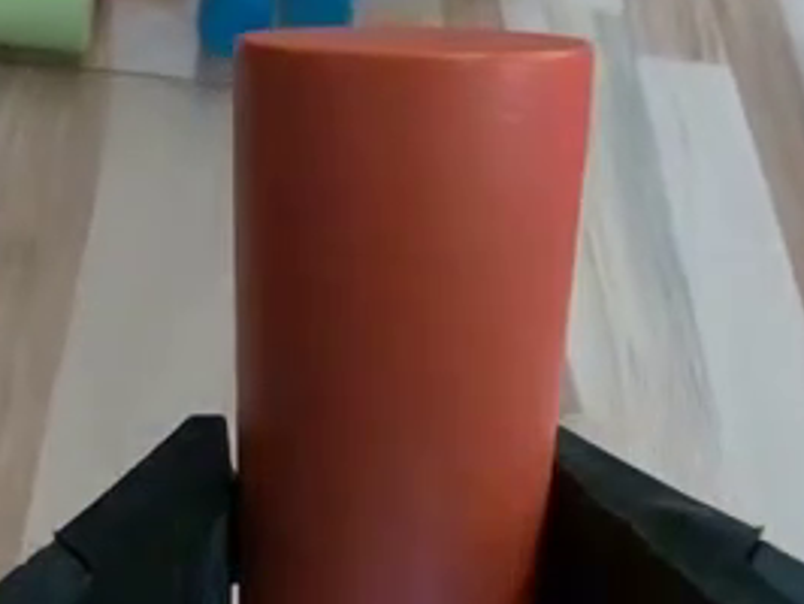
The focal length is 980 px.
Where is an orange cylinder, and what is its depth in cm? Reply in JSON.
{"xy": [412, 131], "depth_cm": 7.0}
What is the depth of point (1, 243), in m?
0.336
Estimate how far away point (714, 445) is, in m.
0.322
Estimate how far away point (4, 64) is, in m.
0.385
